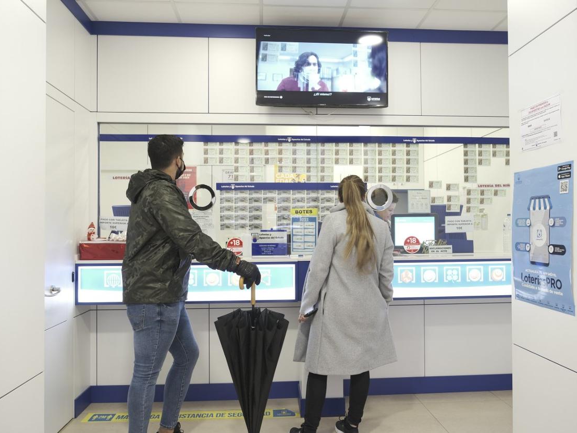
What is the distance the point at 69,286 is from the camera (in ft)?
9.85

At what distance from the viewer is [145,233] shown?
2113 mm

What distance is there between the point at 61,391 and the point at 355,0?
140 inches

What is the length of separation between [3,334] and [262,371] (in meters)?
1.28

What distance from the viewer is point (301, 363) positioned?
3.16 meters

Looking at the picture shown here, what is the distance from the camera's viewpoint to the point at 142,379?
2.15 m

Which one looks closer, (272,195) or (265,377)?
(265,377)

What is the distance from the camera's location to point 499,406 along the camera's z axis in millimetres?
3175

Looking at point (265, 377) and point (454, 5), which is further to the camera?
point (454, 5)

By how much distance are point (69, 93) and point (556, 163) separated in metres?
3.08

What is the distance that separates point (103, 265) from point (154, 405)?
3.83 ft

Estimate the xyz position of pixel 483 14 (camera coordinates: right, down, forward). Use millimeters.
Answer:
(1616, -1665, 3304)

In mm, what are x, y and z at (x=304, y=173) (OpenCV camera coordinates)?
(139, -380, 3553)

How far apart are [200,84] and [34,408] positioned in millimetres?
2712

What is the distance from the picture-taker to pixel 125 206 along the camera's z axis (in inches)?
135

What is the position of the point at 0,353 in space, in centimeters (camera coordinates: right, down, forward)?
(-82, 39, 115)

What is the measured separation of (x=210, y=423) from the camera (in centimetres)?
290

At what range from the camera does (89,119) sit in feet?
10.9

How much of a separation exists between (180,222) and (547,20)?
1.79m

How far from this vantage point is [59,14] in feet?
9.15

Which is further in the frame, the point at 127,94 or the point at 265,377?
the point at 127,94
